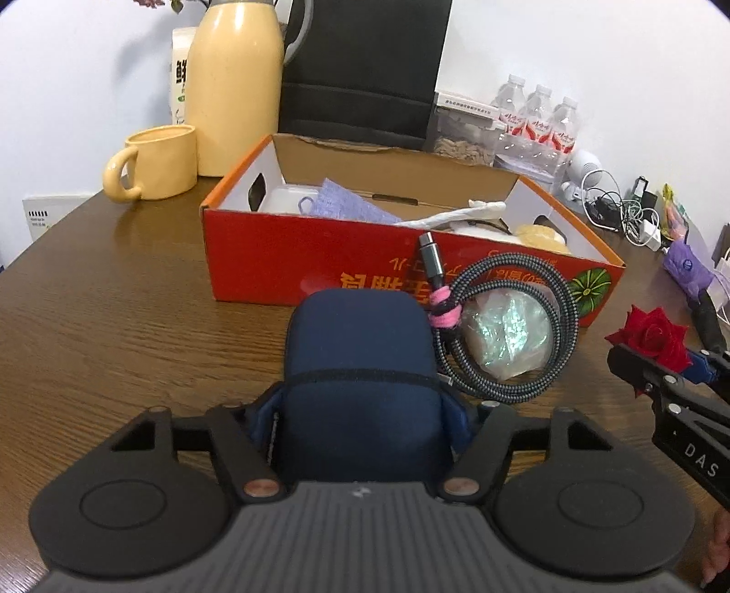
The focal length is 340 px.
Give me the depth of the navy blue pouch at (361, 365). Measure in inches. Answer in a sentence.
The depth of the navy blue pouch at (361, 365) is 5.3 in.

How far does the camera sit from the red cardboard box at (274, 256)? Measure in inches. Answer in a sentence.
The range from the camera to the red cardboard box at (274, 256) is 8.0 in.

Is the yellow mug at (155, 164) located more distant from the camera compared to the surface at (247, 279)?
yes

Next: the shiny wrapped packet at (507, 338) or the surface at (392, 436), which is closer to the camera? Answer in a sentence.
Looking at the shiny wrapped packet at (507, 338) and the surface at (392, 436), the camera sits closer to the surface at (392, 436).

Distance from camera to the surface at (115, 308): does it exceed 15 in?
no

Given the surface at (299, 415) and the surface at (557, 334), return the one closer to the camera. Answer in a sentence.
Looking at the surface at (299, 415) and the surface at (557, 334), the camera sits closer to the surface at (299, 415).

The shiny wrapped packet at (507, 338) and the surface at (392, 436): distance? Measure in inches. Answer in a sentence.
The shiny wrapped packet at (507, 338) and the surface at (392, 436) are 4.1 in apart.

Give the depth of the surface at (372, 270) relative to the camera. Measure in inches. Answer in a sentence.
The range from the camera to the surface at (372, 270) is 8.4 in.

